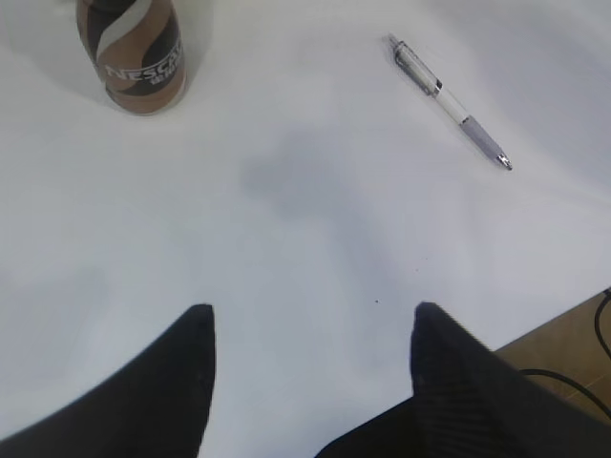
> Where does the bottle sit laterally compared with the fingertips?
left by 9.9 cm
> how far is the bottle in front of gripper along the direction its pointing
around 17.4 cm
> In the wrist image, what vertical offset does the bottle have from the end effector's pointing axis?
up by 7.0 cm
